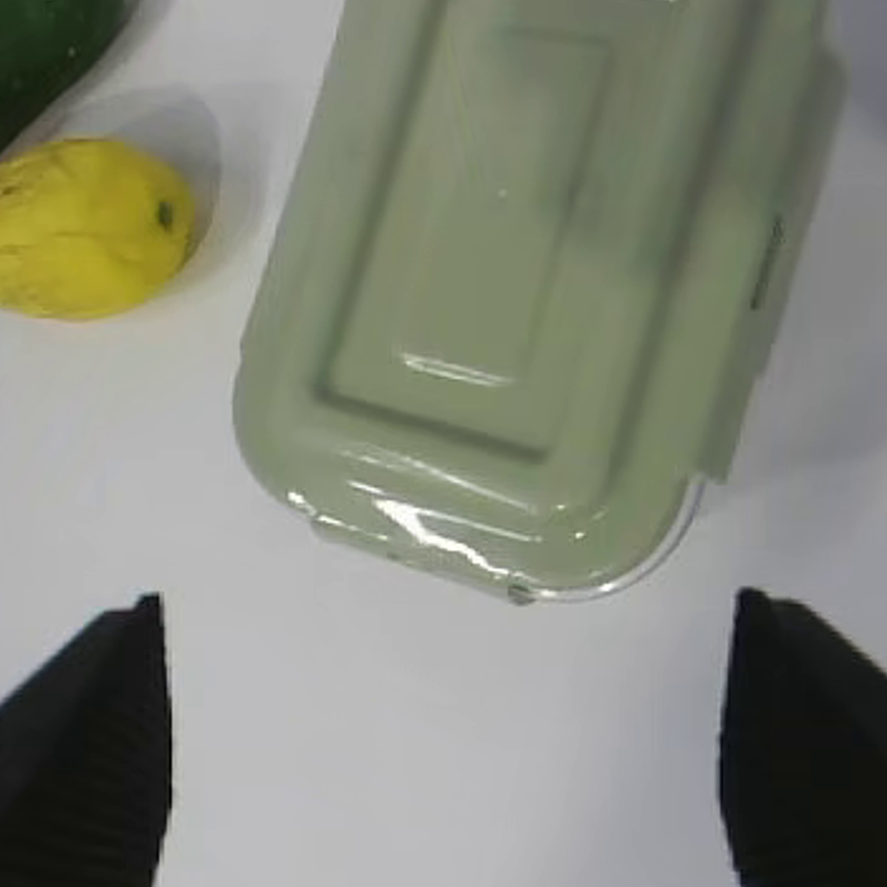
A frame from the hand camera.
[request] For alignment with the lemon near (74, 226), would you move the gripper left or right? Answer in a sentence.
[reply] The lemon near (74, 226) lies to the gripper's left.
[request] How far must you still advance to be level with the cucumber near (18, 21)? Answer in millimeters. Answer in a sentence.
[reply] In the pointing direction, the distance still to close between the jaws and the cucumber near (18, 21) is 258 mm.
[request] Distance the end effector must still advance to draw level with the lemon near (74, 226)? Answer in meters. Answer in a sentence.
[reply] Depth-wise, along the approach, the lemon near (74, 226) lies in front of the fingers by 0.207 m.
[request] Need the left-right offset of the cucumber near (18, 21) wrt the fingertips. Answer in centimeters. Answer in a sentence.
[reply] Laterally, the cucumber near (18, 21) lies away from the gripper tips by 11.0 cm left.
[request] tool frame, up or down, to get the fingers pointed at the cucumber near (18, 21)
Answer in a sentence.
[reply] For pointing at the cucumber near (18, 21), the required vertical shift in the gripper's own frame is up.
